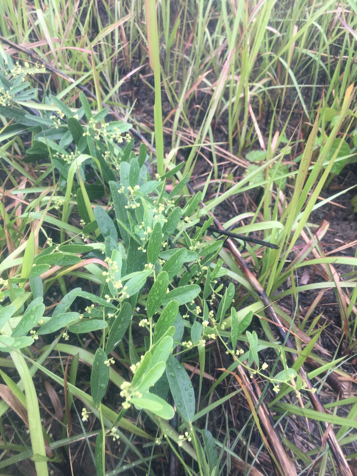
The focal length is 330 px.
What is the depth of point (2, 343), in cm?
19.3
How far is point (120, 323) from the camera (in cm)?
21.6
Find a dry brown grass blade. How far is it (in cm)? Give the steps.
Location: (66, 400)
Edge pixels: (68, 356), (69, 435)
Apparent size = sqrt((69 - 68)**2 + (435 - 356)**2) = 79 px
True size ~ 5.5 cm
Distance from the camera = focal length * true size / apparent size = 330 * 5.5 / 79 = 23.0 cm
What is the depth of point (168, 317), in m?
0.196
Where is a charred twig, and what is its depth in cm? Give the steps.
Location: (241, 237)
Edge pixels: (197, 223), (278, 248)
Apparent size = sqrt((278 - 197)**2 + (248 - 223)**2) = 85 px
True size ~ 7.6 cm
Distance from the camera = focal length * true size / apparent size = 330 * 7.6 / 85 = 29.5 cm
